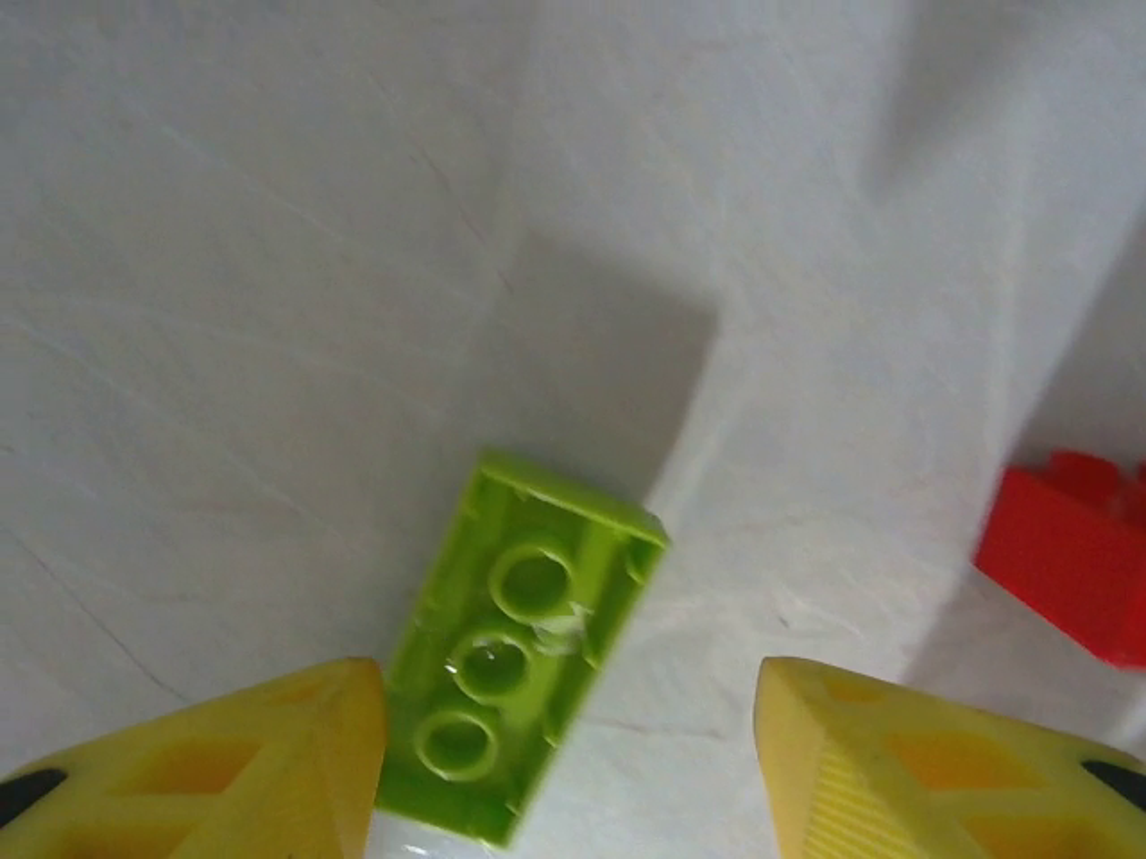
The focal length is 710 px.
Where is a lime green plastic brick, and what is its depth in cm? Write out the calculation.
Position in the image: (520, 689)
Endpoints: (412, 614), (587, 692)
Size in the image = √((587 - 412)² + (692 - 614)²) = 192 px
Physical size ≈ 3.1 cm
Distance = focal length · physical size / size in the image = 710 · 3.1 / 192 = 11.5 cm
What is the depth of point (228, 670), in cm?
12.3
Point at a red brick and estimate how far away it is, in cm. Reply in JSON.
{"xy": [1075, 555], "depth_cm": 10.2}
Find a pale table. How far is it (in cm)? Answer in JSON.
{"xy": [269, 269], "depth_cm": 10.5}
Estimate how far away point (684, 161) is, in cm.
10.4
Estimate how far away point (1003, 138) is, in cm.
10.5
